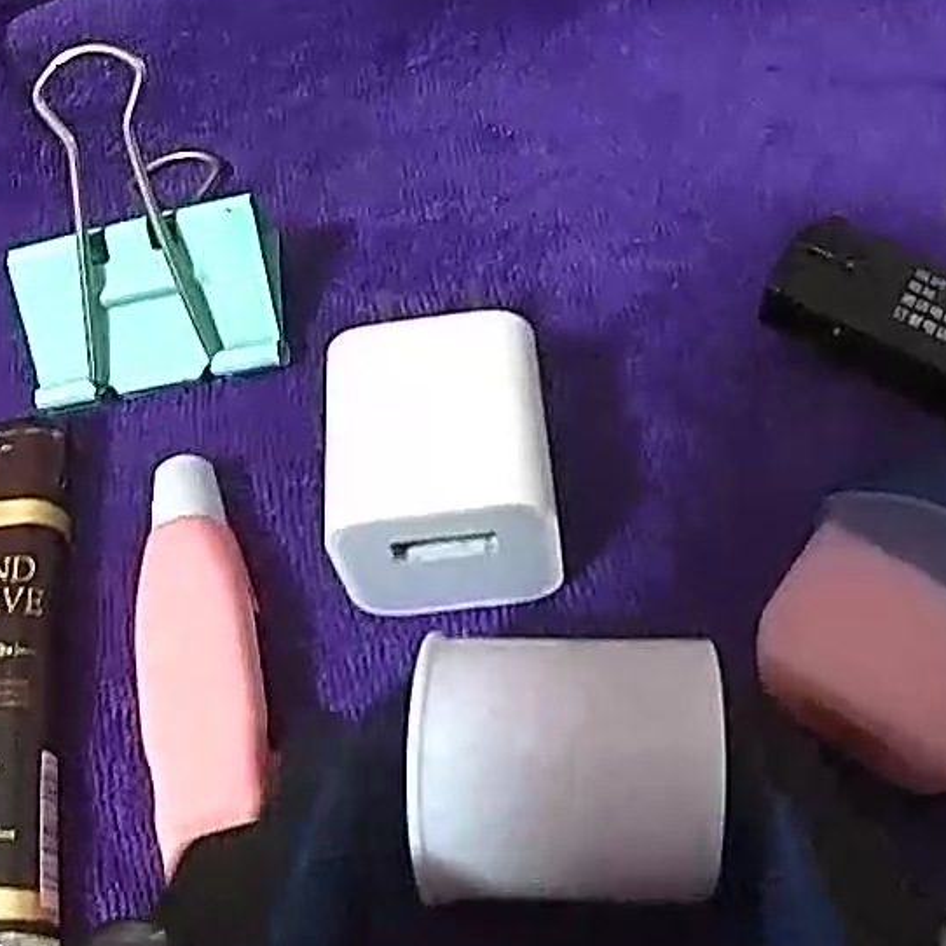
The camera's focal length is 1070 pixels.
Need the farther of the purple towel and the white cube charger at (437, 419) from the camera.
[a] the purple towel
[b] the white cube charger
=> [a]
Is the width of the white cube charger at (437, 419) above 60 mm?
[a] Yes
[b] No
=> [b]
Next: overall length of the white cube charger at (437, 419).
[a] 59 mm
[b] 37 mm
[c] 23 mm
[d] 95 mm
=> [b]
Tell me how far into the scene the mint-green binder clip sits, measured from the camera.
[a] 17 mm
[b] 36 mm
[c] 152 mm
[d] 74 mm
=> [c]
